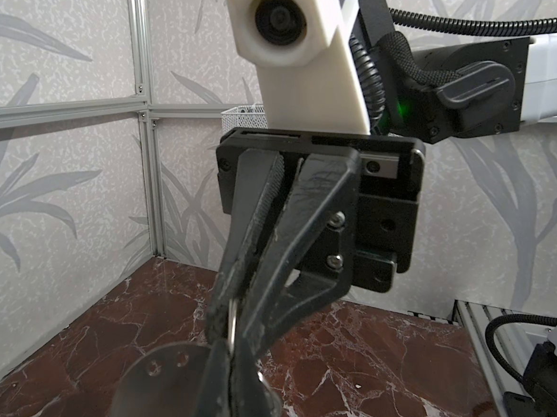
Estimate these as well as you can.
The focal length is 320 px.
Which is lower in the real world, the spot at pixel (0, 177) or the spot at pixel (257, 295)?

the spot at pixel (0, 177)

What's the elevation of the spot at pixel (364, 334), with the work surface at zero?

approx. 0.0 cm

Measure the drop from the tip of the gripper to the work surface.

approx. 34.9 cm

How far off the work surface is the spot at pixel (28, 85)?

approx. 42.4 cm

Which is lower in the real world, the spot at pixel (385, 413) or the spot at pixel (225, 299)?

the spot at pixel (385, 413)

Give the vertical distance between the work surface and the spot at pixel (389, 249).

approx. 34.9 cm

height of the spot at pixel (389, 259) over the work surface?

approx. 34.6 cm

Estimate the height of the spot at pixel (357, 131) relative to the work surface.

approx. 39.9 cm

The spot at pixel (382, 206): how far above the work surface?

approx. 36.9 cm

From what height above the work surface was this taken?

approx. 42.3 cm

